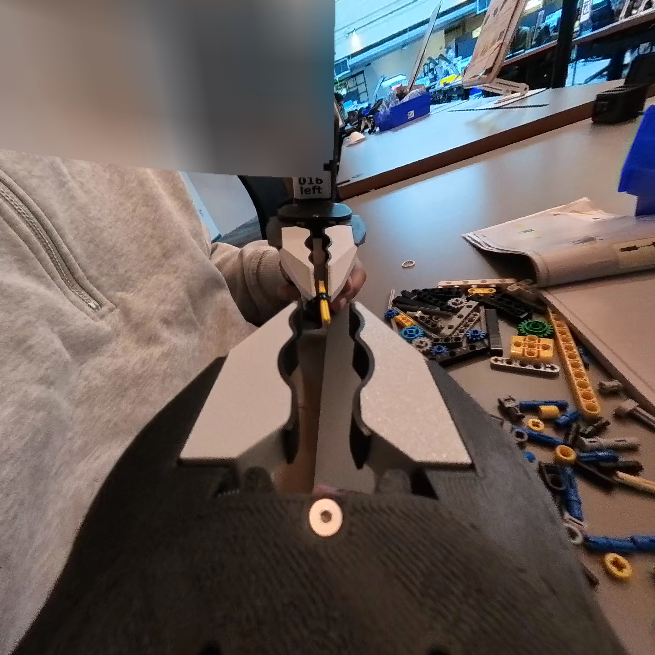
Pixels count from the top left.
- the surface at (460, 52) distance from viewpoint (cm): 450.1
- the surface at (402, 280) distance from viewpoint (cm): 33.8
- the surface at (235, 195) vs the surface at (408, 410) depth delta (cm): 412.5
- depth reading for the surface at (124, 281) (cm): 21.0
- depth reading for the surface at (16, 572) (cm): 11.9
